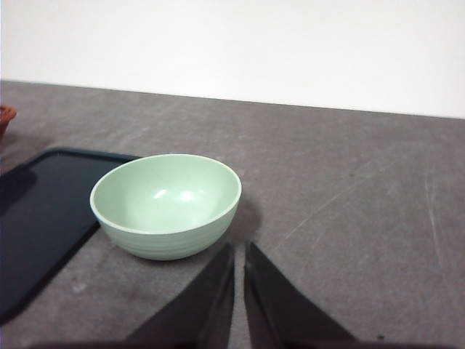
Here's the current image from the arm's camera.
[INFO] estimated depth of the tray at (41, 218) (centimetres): 34.5
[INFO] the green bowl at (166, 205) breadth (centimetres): 12.3
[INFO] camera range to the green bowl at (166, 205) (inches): 14.7
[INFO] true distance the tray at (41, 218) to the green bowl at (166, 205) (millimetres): 127
